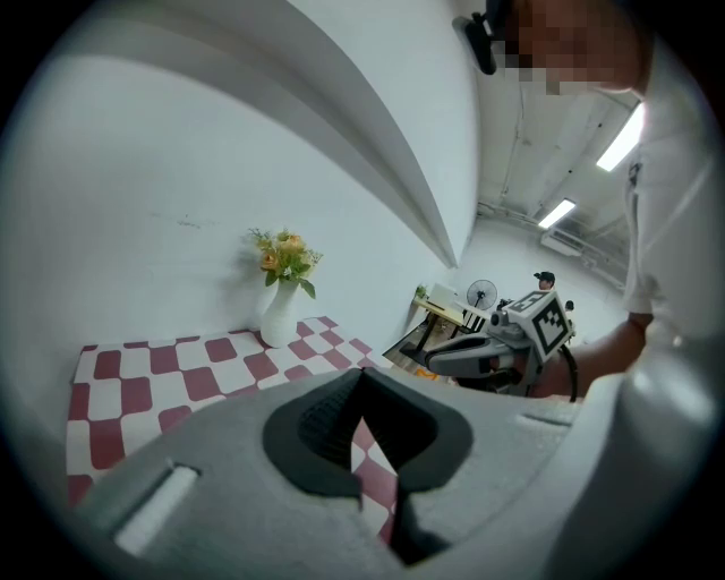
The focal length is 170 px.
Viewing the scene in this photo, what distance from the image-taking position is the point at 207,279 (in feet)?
1.08

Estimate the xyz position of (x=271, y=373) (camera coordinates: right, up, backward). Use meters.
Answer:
(-0.221, -0.203, -0.357)

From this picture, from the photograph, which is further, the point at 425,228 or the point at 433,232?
the point at 433,232

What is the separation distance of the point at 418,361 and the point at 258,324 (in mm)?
2158

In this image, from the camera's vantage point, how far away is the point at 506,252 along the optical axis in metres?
3.55

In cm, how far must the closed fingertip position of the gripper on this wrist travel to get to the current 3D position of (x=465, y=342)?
19.6

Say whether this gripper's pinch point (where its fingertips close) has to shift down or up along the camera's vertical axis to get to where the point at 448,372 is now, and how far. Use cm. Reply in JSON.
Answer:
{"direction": "down", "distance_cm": 5.1}

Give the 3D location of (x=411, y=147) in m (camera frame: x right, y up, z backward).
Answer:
(0.168, 0.493, -0.485)

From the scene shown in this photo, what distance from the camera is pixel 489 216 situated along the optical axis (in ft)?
12.14

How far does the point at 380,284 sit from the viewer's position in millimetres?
1090

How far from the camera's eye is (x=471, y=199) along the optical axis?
2.20m

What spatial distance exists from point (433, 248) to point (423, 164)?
4.399 ft

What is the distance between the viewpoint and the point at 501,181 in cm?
229.1

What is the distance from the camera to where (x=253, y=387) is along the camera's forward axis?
0.30 metres

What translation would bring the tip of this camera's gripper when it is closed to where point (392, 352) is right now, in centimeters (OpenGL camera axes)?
(38.0, -79.9, -207.1)

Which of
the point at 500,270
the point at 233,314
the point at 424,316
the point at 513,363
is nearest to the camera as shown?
the point at 513,363

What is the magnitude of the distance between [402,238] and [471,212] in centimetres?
264.6

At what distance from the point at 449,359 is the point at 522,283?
5.00 metres

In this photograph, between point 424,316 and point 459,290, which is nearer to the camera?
point 424,316

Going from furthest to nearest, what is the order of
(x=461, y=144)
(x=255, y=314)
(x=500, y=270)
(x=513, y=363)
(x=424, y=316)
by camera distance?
(x=500, y=270) → (x=424, y=316) → (x=461, y=144) → (x=255, y=314) → (x=513, y=363)

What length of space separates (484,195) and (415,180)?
11.738 ft

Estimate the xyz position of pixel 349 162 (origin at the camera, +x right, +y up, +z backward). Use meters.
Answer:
(-0.048, 0.438, -0.511)

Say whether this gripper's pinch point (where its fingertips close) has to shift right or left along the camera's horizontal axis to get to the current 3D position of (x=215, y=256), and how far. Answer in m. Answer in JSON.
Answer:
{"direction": "left", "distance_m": 0.355}

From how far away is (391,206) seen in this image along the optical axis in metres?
0.83

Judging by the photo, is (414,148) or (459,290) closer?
(414,148)

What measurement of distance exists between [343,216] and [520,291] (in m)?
4.88

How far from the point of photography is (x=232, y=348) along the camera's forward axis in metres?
0.37
